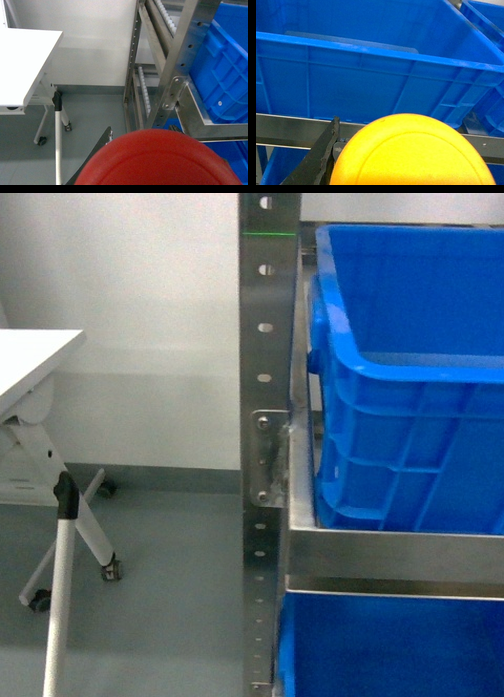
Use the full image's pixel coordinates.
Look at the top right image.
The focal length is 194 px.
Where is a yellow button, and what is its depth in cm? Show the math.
Location: (409, 159)
Endpoints: (340, 153), (478, 153)
Size in the image = 478 - 340 = 138 px
Physical size ~ 5.1 cm
Distance from the camera = focal length * physical size / size in the image = 194 * 5.1 / 138 = 7.2 cm
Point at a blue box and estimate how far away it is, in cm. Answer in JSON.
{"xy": [343, 47], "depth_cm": 22.6}
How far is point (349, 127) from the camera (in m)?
0.324
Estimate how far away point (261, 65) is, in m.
0.254
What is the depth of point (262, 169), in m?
0.625
